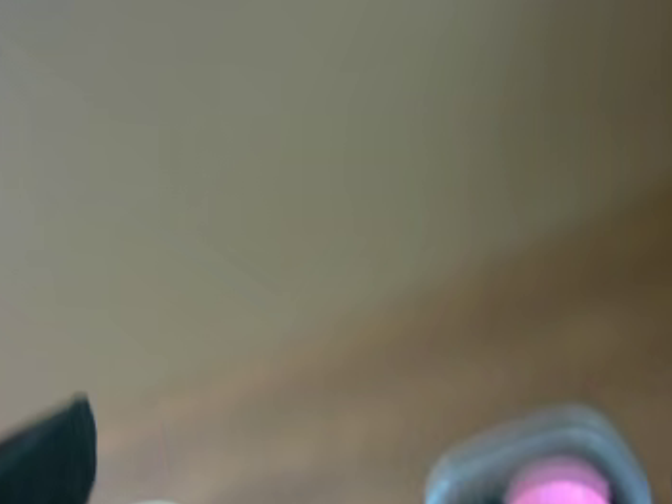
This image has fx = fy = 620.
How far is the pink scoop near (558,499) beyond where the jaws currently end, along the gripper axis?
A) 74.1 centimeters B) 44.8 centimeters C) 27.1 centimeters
C) 27.1 centimeters
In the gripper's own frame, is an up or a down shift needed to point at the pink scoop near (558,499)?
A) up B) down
B) down
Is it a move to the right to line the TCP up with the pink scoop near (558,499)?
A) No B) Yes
B) Yes
